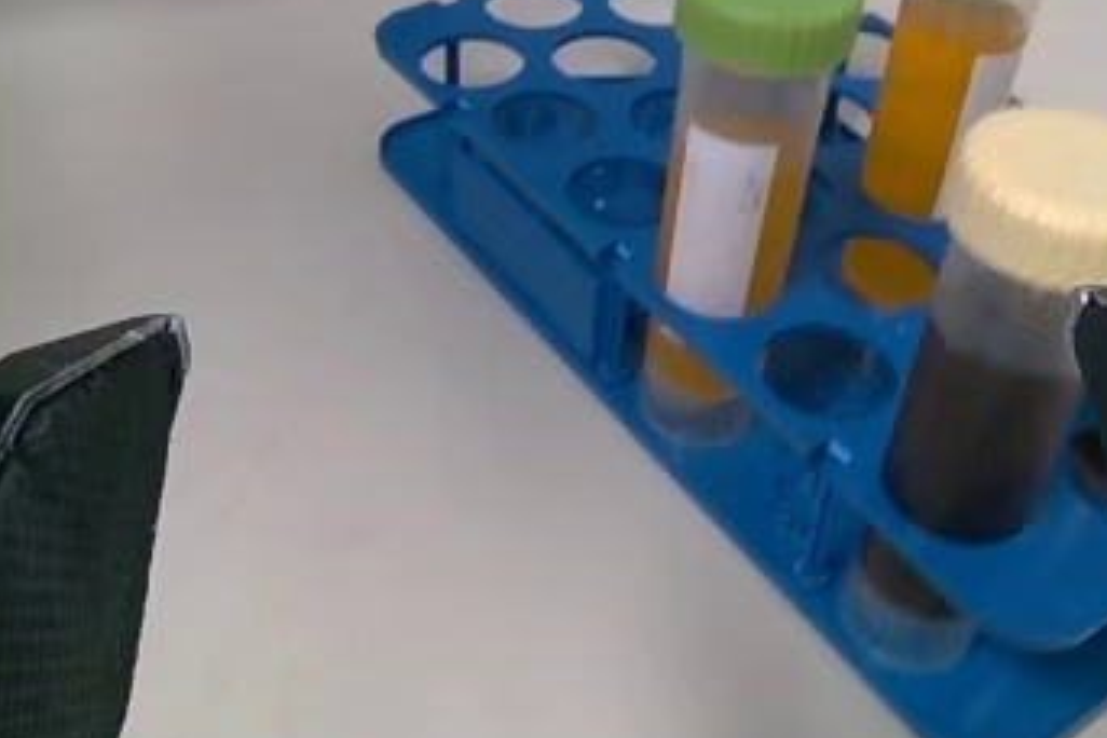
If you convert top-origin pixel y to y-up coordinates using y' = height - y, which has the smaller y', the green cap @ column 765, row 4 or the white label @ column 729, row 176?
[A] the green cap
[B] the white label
[B]
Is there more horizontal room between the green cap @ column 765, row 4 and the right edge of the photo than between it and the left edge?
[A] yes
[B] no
[B]
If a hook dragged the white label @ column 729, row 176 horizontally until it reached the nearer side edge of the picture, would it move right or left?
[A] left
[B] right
[B]
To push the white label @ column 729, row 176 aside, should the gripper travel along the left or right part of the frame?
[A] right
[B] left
[A]
